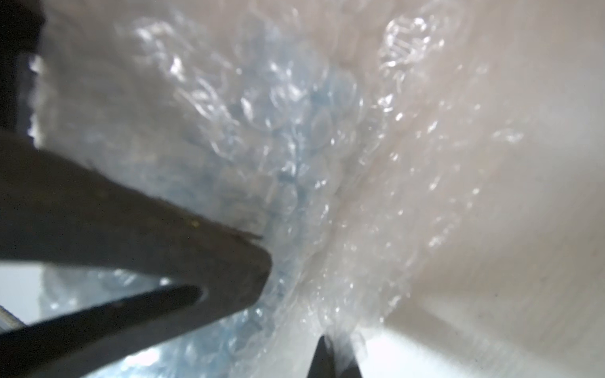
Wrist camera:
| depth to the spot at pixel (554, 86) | 71 mm |
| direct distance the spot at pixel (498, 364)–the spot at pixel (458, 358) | 14 mm |
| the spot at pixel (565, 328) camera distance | 83 mm |
